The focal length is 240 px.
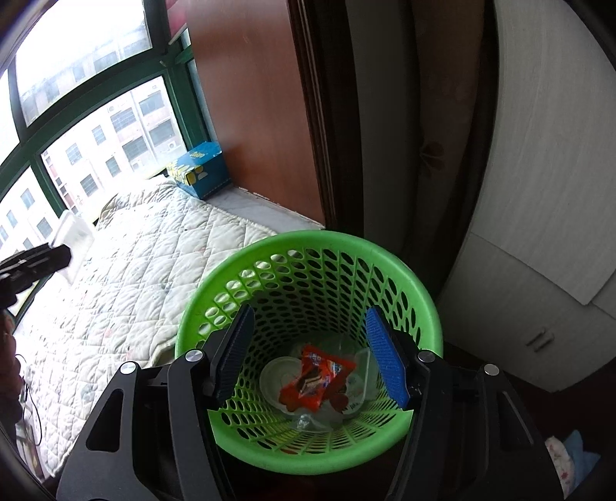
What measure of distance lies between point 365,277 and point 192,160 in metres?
0.539

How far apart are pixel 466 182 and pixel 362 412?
562mm

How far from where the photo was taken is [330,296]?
36.2 centimetres

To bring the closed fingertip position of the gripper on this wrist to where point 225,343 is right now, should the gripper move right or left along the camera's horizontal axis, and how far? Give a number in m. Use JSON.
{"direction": "left", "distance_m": 0.033}

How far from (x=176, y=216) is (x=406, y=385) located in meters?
0.582

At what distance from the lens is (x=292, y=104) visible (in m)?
0.263

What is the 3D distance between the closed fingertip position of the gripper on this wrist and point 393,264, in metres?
0.154

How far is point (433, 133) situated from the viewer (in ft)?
1.409

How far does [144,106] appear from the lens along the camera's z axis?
60.7cm

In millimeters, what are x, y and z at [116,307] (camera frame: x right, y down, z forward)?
(-374, 112, 335)

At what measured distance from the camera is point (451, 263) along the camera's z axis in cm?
57.5

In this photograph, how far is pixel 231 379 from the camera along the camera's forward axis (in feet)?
0.244

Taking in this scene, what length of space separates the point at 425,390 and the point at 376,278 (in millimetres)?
229

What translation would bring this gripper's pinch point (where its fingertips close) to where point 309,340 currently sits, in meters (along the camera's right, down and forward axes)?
(-0.002, 0.135, 0.296)

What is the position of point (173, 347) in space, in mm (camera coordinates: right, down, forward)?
(-189, 135, 267)

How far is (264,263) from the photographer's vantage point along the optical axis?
32.0 cm

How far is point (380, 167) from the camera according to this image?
0.415 m

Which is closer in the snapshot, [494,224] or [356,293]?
[356,293]

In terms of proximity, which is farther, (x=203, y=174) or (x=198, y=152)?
(x=198, y=152)

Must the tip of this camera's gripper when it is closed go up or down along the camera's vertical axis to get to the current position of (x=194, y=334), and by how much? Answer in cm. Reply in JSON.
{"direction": "down", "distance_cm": 6.0}

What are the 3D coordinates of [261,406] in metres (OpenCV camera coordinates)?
(-0.073, 0.237, 0.297)

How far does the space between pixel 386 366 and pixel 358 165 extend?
0.331 meters

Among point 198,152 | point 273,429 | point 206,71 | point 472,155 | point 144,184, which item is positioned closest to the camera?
point 273,429

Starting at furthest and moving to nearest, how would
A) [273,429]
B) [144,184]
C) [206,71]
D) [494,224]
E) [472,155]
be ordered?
[144,184]
[472,155]
[494,224]
[206,71]
[273,429]

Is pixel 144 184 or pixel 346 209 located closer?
pixel 346 209

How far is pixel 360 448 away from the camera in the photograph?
0.132m

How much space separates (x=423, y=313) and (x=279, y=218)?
30.3 centimetres
